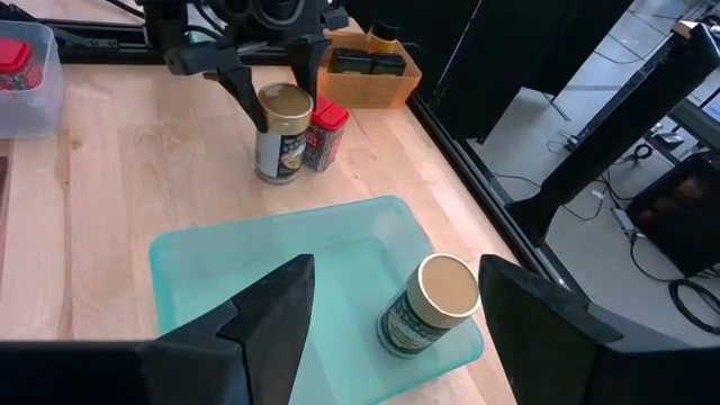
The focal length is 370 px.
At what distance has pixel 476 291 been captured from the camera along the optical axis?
0.30 metres

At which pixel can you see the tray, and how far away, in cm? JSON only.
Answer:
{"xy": [340, 295], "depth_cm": 38.8}

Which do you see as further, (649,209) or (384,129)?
(649,209)

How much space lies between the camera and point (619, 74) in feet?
11.64

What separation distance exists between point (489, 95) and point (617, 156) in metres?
0.66

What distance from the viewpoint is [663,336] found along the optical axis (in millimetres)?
60

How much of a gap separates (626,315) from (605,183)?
958 mm

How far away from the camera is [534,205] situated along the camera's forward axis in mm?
1623

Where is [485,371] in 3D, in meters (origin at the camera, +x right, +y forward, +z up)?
(0.129, 0.382, -0.176)

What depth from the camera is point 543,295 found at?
0.252 ft

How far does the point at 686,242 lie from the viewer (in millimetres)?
1888

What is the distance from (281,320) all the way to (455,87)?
1745 millimetres

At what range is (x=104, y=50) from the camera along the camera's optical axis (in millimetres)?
489

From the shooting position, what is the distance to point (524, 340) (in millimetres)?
80

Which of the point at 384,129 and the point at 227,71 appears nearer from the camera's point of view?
the point at 227,71

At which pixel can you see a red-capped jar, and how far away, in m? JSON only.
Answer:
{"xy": [324, 134], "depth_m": 0.439}

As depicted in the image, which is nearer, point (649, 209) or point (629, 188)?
point (649, 209)

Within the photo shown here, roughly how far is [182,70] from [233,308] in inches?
11.65

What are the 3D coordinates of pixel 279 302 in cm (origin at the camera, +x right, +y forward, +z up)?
(-1.7, 7.4, -2.0)
